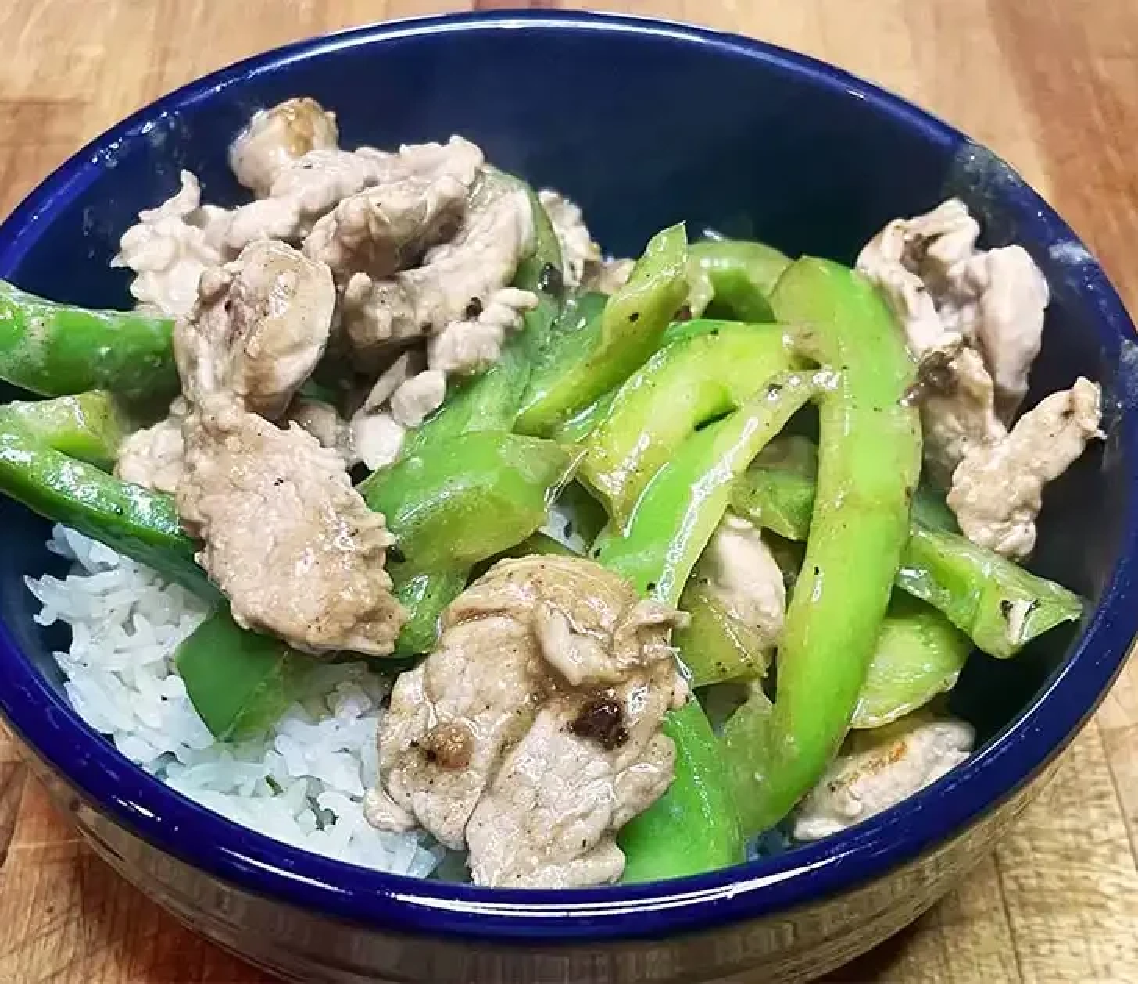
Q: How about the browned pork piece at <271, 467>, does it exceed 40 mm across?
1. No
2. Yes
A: 1
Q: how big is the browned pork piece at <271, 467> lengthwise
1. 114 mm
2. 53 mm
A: 2
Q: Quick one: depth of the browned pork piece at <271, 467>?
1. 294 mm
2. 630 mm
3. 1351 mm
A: 1
